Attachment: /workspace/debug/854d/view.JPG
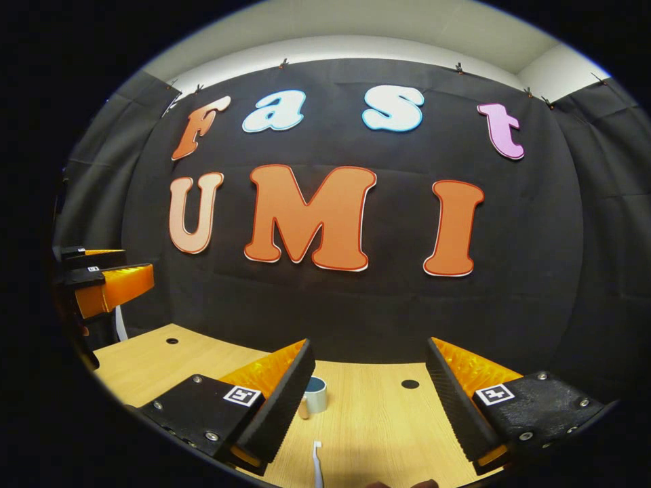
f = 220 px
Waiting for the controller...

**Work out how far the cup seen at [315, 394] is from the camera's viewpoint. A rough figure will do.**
34 centimeters

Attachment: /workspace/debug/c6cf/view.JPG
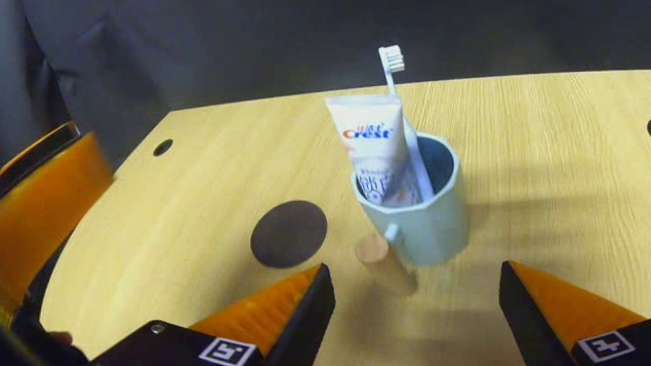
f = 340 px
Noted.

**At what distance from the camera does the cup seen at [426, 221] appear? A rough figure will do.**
21 centimeters

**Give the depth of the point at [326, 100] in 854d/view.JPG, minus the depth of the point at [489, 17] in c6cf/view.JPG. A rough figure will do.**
29 centimeters

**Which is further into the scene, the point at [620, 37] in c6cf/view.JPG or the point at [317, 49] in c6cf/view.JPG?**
The point at [317, 49] in c6cf/view.JPG

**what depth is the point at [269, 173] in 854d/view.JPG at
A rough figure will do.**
60 centimeters

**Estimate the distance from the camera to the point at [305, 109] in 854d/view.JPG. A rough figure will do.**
59 centimeters

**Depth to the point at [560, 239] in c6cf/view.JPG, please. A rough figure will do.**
23 centimeters

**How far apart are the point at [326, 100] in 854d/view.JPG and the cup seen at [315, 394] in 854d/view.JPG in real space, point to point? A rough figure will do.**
92 centimeters

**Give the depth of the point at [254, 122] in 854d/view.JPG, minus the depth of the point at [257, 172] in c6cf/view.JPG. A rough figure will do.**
17 centimeters

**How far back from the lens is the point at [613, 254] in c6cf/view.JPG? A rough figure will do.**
19 centimeters

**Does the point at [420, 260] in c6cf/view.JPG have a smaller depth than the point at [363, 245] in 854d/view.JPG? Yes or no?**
Yes

